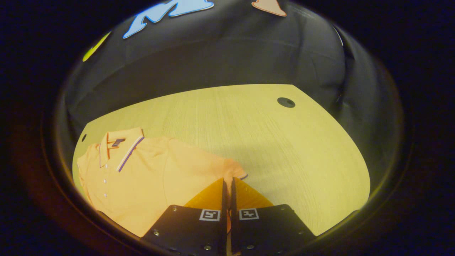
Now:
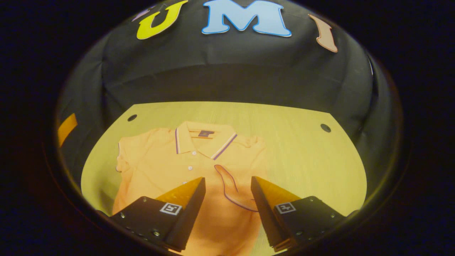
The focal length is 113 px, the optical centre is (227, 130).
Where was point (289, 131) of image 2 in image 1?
[215, 117]
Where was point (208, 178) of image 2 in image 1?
[113, 193]
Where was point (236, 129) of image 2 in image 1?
[143, 130]
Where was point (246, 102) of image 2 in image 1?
[172, 92]
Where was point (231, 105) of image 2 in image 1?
[154, 100]
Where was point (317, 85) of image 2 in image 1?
[264, 51]
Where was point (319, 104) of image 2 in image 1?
[275, 74]
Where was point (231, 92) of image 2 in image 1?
[154, 85]
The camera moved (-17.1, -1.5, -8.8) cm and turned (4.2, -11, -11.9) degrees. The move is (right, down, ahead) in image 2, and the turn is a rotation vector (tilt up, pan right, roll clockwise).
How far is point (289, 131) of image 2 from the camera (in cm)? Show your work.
Same point in image 1: (215, 117)
Lens distortion: too large to triangulate
Depth ≈ 32.0 cm
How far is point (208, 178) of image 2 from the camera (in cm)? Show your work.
Same point in image 1: (113, 193)
Lens distortion: too large to triangulate
Depth ≈ 20.2 cm
